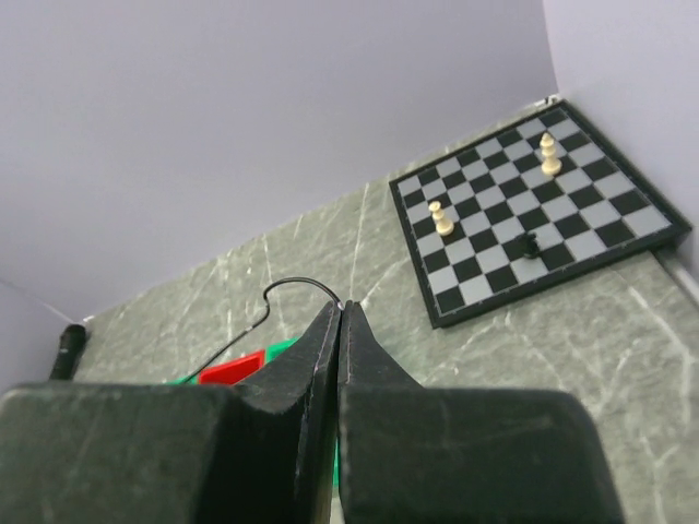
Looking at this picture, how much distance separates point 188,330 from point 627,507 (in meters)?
0.731

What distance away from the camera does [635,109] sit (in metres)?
0.503

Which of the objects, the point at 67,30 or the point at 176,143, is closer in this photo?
the point at 67,30

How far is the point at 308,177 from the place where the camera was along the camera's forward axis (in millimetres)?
814

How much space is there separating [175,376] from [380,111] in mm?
591

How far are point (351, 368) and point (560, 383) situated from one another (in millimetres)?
451

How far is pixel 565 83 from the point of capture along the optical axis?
0.684m

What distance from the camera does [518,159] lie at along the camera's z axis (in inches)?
25.84

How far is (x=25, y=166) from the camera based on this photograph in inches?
29.23

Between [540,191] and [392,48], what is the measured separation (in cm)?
30.9

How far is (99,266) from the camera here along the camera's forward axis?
0.936 m

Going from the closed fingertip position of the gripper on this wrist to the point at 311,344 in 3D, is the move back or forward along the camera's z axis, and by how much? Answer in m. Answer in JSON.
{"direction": "back", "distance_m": 0.046}

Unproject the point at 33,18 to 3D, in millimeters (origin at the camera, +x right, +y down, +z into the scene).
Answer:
(-443, -331, 582)

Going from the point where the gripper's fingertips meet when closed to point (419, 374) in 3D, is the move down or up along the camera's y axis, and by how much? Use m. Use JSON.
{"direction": "down", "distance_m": 0.129}

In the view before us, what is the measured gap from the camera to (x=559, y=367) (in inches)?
18.71

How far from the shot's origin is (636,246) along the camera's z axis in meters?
0.494

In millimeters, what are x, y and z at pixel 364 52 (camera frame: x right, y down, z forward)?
(10, -318, 656)

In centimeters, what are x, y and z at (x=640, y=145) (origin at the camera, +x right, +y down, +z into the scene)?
(35.1, -14.2, 52.7)

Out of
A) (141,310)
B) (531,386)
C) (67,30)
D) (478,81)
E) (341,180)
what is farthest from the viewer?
(141,310)

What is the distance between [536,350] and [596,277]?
0.117m

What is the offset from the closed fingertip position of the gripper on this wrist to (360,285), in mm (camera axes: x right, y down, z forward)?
(10, 22, 537)

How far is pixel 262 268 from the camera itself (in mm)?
833

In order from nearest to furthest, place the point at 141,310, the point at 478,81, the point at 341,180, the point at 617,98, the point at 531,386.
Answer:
1. the point at 531,386
2. the point at 617,98
3. the point at 478,81
4. the point at 341,180
5. the point at 141,310

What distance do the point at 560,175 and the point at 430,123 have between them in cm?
25.0

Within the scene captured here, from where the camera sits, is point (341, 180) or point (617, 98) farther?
point (341, 180)

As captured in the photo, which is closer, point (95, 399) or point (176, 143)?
point (95, 399)

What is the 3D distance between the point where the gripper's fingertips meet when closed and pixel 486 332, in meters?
0.431
